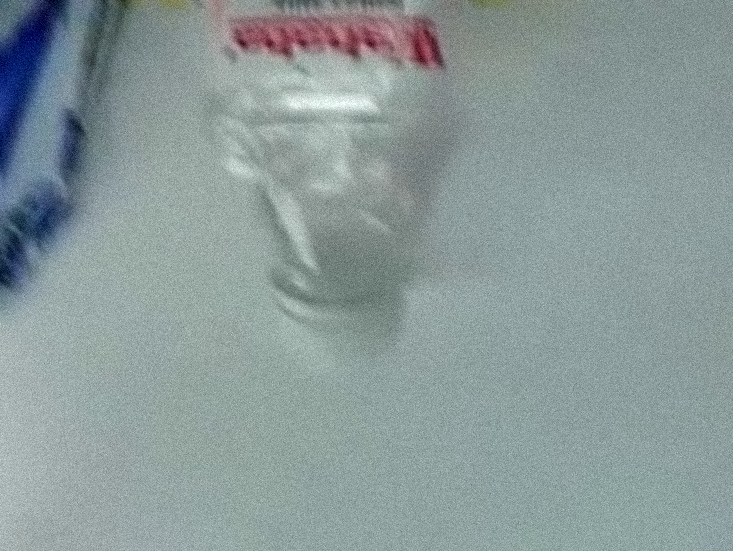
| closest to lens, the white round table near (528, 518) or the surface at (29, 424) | The white round table near (528, 518). |
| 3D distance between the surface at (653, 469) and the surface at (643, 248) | 0.086 m. |
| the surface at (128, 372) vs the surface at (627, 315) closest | The surface at (627, 315). |
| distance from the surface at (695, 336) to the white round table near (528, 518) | 0.091 m. |
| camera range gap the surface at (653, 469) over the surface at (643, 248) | 0.028 m. |
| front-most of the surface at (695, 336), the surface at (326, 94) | The surface at (326, 94). |
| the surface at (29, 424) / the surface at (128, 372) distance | 0.087 m. |
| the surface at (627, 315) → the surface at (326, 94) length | 0.115 m. |
